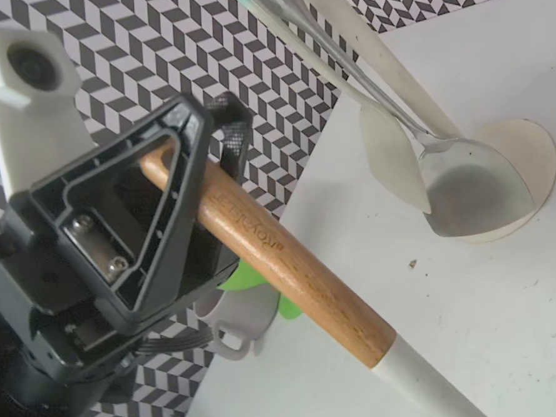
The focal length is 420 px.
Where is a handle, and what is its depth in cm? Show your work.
Location: (232, 215)
Endpoints: (273, 285), (306, 248)
Apparent size = √((306 - 273)² + (285 - 248)²) = 50 px
Real size ≈ 1.8 cm
Depth = focal length × real size / apparent size = 420 × 1.8 / 50 = 15.1 cm
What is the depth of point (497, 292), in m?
0.375
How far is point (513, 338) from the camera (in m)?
0.350
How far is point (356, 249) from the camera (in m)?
0.528
